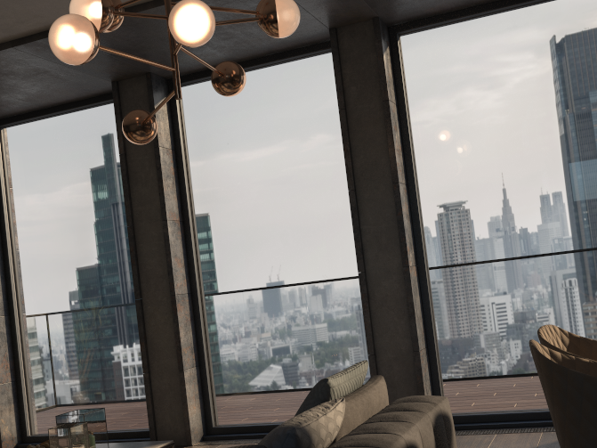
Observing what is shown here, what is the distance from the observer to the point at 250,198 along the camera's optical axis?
6360mm

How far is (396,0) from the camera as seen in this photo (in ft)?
17.8

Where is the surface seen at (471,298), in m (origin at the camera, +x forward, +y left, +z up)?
(5.69, -1.25, -0.54)

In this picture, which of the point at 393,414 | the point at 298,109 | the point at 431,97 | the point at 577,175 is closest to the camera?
the point at 393,414

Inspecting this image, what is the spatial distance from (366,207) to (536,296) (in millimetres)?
1351

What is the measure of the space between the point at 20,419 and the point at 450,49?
16.2 feet

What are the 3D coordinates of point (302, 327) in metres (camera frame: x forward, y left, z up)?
(6.16, -0.03, -0.81)

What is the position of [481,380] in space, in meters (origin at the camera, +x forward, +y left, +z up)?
(5.64, -1.32, -1.13)

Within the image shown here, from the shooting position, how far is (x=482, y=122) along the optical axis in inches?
225

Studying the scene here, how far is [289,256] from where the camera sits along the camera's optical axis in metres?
6.22

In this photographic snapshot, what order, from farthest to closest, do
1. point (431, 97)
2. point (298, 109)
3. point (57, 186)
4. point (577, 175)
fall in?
point (57, 186) → point (298, 109) → point (431, 97) → point (577, 175)

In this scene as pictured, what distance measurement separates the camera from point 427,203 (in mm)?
5831

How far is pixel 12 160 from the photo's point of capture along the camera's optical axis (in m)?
7.25

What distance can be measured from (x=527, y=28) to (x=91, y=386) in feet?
15.1

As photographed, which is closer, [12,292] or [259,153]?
[259,153]

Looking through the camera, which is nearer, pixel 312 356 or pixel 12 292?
pixel 312 356

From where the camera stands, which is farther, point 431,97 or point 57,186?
point 57,186

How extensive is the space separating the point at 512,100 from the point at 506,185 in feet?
1.99

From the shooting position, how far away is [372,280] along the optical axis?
569cm

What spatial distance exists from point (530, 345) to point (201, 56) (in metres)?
4.00

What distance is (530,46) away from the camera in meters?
5.60

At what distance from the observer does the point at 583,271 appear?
542 centimetres

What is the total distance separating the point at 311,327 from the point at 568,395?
136 inches
